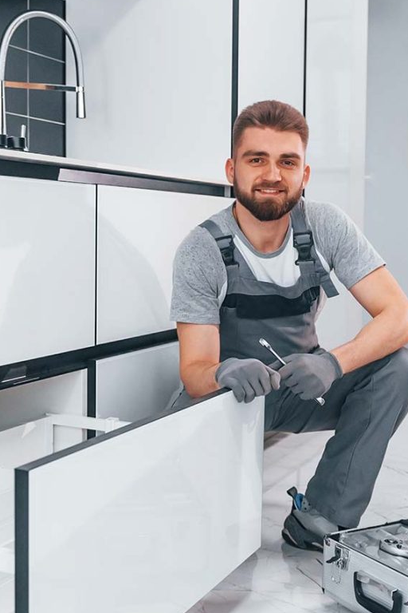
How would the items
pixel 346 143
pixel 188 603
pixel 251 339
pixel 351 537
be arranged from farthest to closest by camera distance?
pixel 346 143, pixel 251 339, pixel 351 537, pixel 188 603

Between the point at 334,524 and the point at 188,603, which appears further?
the point at 334,524

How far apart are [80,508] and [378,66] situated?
4.16 meters

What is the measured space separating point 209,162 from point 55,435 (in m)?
0.97

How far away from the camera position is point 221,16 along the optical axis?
7.55ft

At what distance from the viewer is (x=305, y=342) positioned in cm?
189

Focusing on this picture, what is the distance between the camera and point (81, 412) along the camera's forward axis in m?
1.69

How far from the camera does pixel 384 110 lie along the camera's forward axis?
15.4ft

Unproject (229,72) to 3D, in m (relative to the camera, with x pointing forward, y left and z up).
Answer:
(2.31, -0.07, 0.63)

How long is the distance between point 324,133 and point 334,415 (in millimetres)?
1365

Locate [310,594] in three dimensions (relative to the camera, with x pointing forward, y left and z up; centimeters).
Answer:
(160, -20, -54)

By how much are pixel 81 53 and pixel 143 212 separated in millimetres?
774

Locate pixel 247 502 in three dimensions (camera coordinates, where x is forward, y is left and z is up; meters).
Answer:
(1.47, -0.07, -0.33)

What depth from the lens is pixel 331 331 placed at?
2959 mm

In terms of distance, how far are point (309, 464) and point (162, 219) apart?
0.92m

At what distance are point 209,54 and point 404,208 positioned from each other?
2618mm

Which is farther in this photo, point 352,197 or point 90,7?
point 352,197

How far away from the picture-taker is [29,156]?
1487 millimetres

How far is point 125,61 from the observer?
2.40 m

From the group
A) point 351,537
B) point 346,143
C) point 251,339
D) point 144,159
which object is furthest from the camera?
point 346,143

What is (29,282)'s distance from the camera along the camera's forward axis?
4.95 feet

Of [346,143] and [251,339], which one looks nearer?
[251,339]

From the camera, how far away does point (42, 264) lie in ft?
5.06
